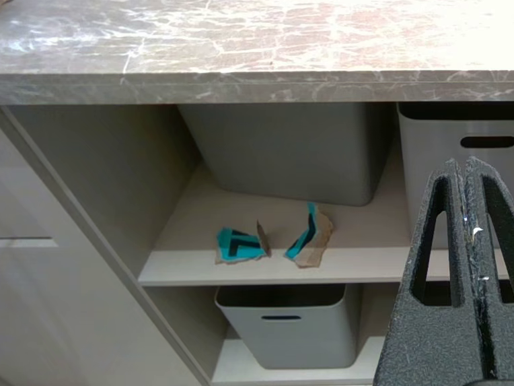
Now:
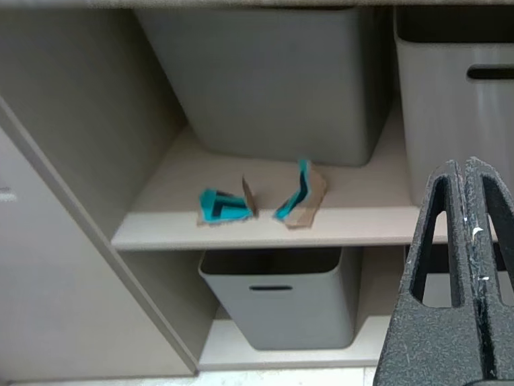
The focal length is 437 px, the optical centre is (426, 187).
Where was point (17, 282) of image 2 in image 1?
[52, 314]
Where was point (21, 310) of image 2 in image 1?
[53, 337]
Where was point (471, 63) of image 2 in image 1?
[465, 134]
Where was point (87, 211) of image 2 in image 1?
[118, 254]
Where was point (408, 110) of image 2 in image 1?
[408, 170]
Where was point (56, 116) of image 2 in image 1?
[94, 173]
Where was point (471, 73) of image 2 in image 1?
[464, 142]
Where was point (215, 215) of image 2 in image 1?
[232, 254]
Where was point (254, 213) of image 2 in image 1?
[267, 253]
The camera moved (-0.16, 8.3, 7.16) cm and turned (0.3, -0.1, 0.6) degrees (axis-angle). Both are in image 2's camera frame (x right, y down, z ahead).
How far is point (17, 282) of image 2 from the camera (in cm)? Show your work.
Match in image 1: (52, 314)
Lens distortion: too large to triangulate
Estimated depth: about 69.5 cm
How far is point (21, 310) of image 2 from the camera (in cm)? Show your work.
Match in image 1: (53, 337)
Lens distortion: too large to triangulate
Estimated depth: about 74.9 cm
